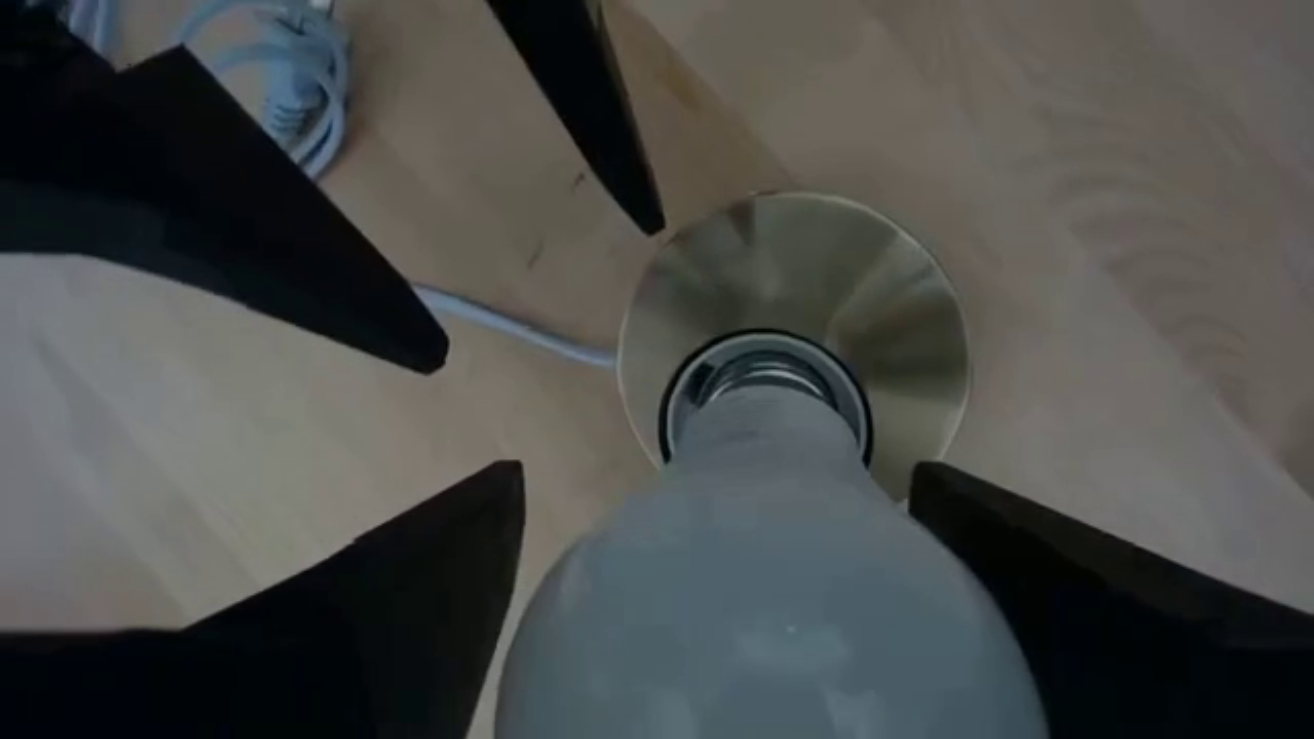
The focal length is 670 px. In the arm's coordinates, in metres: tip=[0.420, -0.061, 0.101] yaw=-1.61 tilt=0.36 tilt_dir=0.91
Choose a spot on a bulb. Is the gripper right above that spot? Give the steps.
Bulb: at (764, 614)
Spot straight below the gripper: (723, 491)
Gap right in the picture ≈ 0.015 m
Gap up in the picture ≈ 0.006 m (as if seen from straight overhead; perspective puts the point's pixel below the landing spot)
Picture right, in the arm's axes = (cos(yaw), sin(yaw)) = (cos(-1.61), sin(-1.61)) = (-0.039, -0.999)
Picture up, in the arm's axes = (-sin(yaw), cos(yaw)) = (0.999, -0.039)
Move = gap right · picture right + gap up · picture up = 0.015 · (-0.039, -0.999) + 0.006 · (0.999, -0.039) = (0.005, -0.015) m
Goal = tip + move = (0.420, -0.061) + (0.005, -0.015) = (0.425, -0.076) m
Length of the move = √(0.005² + (-0.015)²) = 0.016 m
Lined up (within 0.02 m)? 0.016 < 0.02, so yes
